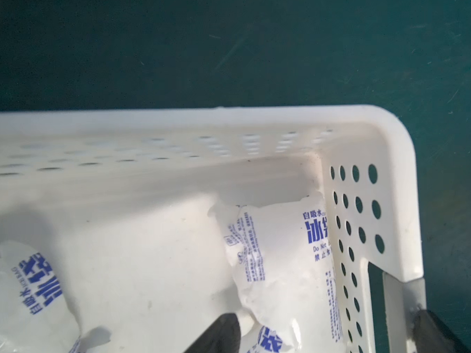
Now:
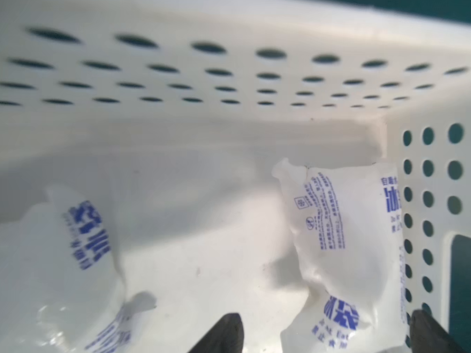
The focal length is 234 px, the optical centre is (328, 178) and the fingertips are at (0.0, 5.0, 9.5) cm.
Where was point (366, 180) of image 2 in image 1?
[289, 216]
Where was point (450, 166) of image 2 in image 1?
[356, 201]
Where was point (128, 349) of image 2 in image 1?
out of view
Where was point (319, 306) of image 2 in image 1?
[256, 332]
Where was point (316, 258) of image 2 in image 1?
[245, 289]
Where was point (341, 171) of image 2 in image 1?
[266, 210]
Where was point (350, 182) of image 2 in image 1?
[272, 219]
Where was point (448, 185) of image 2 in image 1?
[357, 217]
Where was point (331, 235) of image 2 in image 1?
[254, 269]
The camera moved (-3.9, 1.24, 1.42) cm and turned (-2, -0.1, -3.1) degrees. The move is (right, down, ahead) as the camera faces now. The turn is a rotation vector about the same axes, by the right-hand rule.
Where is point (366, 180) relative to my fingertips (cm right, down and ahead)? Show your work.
Match in image 1: (289, 216)
Lens distortion: small
Without the rotation = (289, 216) rotated by (2, 0.1, 3.1) degrees = (288, 206)
Shift in x = 288 − 366 = -78 px
Pixels from centre = 288 − 328 = -40 px
Depth = (focal length × move right − pixels from centre × move ahead) / shift = (234 × (-3.9) − (-40) × 1.42) / (-78) = (-912.6 − (-56.8)) / (-78) = -855.8 / (-78) = 11.0 cm
Right of the camera = (x − centre x) × depth / focal length = (366 − 328) × 11.0 / 234 = 1.8 cm
Down from the camera = (y − centre y) × depth / focal length = (180 − 178) × 11.0 / 234 = 0.1 cm
Offset = (right, down, depth) − fingertips = (1.8, 0.1, 11.0) − (0.0, 5.0, 9.5) = (1.8, -4.9, 1.5) cm
Between the fingers? no
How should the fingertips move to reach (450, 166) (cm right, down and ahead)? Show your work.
Match in image 1: (356, 201)
Lens distortion: small
Without the rotation = (356, 201) rotated by (2, 0.1, 3.1) degrees = (355, 194)
Shift in x = 355 − 450 = -95 px
Pixels from centre = 355 − 328 = 27 px
Depth = (focal length × move right − pixels from centre × move ahead) / shift = (234 × (-3.9) − 27 × 1.42) / (-95) = (-912.6 − 38.34) / (-95) = -950.94 / (-95) = 10.0 cm
Right of the camera = (x − centre x) × depth / focal length = (450 − 328) × 10.0 / 234 = 5.2 cm
Down from the camera = (y − centre y) × depth / focal length = (166 − 178) × 10.0 / 234 = -0.5 cm
Offset = (right, down, depth) − fingertips = (5.2, -0.5, 10.0) − (0.0, 5.0, 9.5) = (5.2, -5.5, 0.5) cm
Between the fingers? no
